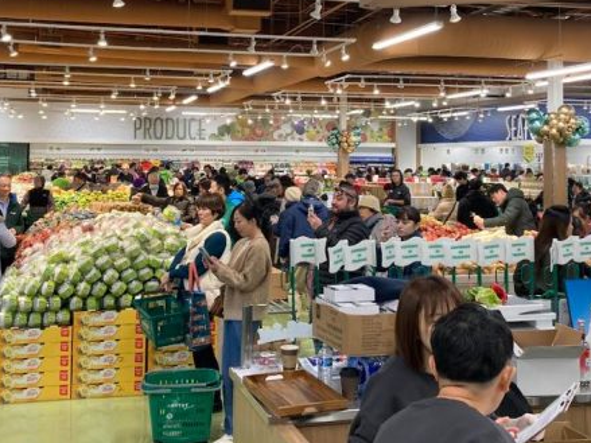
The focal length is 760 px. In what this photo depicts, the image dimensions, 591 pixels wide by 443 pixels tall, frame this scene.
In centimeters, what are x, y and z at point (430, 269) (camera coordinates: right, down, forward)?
(116, 42, 658)

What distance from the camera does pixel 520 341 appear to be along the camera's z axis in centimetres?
360

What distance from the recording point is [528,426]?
7.33 ft

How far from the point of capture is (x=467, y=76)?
19.4 meters

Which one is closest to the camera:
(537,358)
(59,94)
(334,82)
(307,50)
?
(537,358)

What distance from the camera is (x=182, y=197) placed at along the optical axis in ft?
43.6

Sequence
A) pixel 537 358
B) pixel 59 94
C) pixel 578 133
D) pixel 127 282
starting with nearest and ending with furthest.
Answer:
1. pixel 537 358
2. pixel 127 282
3. pixel 578 133
4. pixel 59 94

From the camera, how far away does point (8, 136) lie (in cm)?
2643

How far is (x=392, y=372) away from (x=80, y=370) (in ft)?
14.8

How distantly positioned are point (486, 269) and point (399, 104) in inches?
643

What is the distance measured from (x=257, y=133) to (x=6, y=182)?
18.8m

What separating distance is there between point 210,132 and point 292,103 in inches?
162

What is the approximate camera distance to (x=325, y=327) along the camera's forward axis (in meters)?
3.61

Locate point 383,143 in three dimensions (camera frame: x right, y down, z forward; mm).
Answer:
(3564, -3193, 30926)

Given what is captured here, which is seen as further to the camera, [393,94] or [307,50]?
[393,94]

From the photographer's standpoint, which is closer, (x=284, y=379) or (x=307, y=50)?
(x=284, y=379)

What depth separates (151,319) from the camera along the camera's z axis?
5.63 m

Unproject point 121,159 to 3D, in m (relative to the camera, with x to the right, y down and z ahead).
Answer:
(-6.39, -2.28, 27.53)

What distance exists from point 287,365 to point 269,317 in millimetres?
5769

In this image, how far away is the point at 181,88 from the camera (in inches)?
895

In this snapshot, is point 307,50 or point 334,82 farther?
point 334,82

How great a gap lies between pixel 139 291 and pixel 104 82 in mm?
14885

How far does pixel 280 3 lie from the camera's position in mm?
12758
